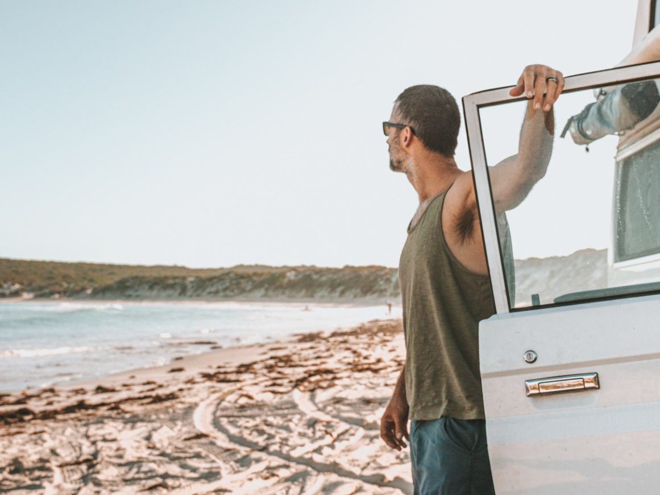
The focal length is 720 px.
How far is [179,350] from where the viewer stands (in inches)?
754

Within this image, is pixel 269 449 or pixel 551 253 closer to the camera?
pixel 551 253

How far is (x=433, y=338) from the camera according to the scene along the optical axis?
234cm

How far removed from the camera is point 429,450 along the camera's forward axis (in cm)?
226

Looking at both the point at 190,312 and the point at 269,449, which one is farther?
the point at 190,312

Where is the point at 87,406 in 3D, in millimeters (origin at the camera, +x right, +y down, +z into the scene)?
(-3327, 2178, 9883)

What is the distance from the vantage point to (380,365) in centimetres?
1267

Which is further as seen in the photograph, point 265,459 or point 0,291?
point 0,291

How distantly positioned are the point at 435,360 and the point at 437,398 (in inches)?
4.8

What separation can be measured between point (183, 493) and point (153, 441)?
2031 millimetres

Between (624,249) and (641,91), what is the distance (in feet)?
1.66

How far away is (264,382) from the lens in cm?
1137

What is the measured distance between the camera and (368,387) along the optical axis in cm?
1014

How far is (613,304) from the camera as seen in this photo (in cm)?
198

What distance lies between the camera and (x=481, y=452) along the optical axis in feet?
7.31

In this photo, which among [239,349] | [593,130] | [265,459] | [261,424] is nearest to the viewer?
[593,130]

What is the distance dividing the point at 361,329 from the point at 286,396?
14.2 m

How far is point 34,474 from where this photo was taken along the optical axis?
249 inches

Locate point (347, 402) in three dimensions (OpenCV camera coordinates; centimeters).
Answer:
(21, 193, 894)

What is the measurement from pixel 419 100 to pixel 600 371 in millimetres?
1131

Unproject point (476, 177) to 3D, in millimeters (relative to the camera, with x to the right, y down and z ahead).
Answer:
(446, -215, 2179)

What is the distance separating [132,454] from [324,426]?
1953 millimetres

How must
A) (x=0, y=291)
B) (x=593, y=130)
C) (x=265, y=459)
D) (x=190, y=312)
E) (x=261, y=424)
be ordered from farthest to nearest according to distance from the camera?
1. (x=0, y=291)
2. (x=190, y=312)
3. (x=261, y=424)
4. (x=265, y=459)
5. (x=593, y=130)
